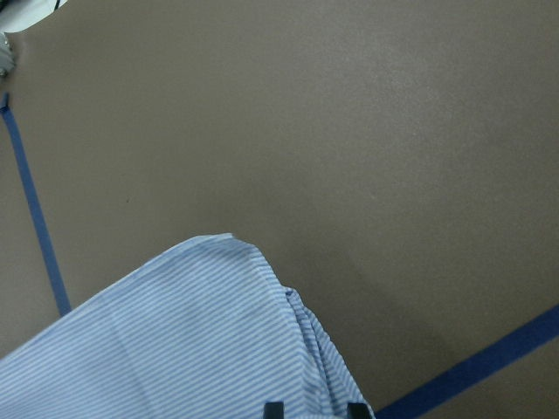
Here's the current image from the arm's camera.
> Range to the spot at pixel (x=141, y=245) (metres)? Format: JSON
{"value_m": 0.260}
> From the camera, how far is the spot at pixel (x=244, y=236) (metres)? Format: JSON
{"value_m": 0.234}
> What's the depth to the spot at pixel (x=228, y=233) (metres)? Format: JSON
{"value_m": 0.237}
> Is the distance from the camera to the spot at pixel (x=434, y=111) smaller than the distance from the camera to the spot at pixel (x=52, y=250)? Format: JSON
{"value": true}
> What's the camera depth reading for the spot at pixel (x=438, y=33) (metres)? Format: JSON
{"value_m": 0.221}
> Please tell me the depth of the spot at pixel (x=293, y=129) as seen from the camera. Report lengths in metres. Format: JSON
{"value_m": 0.240}
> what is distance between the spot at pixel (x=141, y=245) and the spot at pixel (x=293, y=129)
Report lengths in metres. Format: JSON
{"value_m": 0.122}
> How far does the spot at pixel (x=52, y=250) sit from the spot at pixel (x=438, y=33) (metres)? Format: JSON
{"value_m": 0.287}
